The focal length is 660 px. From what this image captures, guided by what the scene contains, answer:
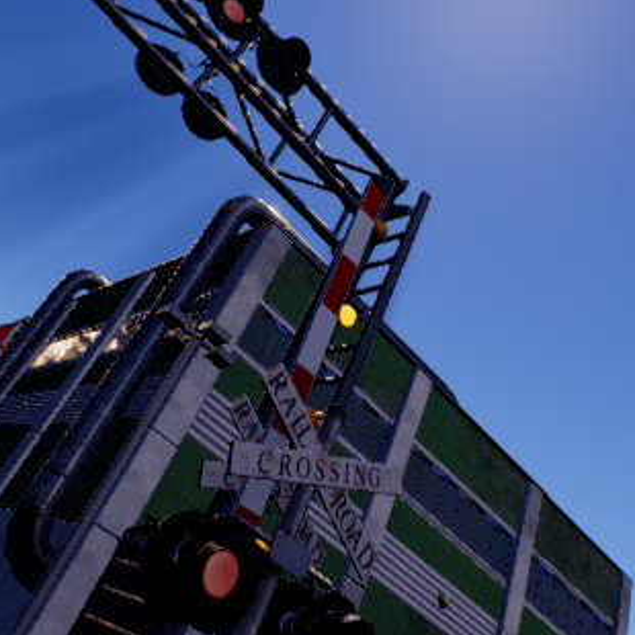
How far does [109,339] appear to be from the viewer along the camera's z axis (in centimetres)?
2540

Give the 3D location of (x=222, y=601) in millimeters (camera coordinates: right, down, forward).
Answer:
(-677, 1949, 4993)

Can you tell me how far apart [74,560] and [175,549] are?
12.1 meters

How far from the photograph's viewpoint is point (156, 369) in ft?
66.6

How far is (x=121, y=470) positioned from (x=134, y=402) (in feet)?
10.3

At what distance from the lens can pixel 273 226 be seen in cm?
2107

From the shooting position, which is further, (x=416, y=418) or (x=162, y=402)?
(x=416, y=418)

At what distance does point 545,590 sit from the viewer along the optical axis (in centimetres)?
2874

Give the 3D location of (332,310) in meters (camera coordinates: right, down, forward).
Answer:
(0.14, -0.10, 6.41)

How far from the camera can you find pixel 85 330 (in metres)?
28.5

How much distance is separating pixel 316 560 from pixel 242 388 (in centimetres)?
1308

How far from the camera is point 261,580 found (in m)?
5.49

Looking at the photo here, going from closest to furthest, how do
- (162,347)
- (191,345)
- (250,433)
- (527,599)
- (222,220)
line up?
1. (250,433)
2. (191,345)
3. (162,347)
4. (222,220)
5. (527,599)

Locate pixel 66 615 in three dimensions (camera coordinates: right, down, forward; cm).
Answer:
(-556, 643, 1568)

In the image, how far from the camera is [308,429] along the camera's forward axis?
5.88 m

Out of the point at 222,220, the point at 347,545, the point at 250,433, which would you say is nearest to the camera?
the point at 347,545

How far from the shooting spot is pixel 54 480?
16.7m

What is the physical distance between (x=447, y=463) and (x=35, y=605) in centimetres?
1531

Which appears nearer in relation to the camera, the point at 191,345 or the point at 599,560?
the point at 191,345

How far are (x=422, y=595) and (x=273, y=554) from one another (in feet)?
65.7

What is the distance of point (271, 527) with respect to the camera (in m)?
19.9

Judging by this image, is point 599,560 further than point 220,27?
Yes

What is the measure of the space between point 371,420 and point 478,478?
237 inches
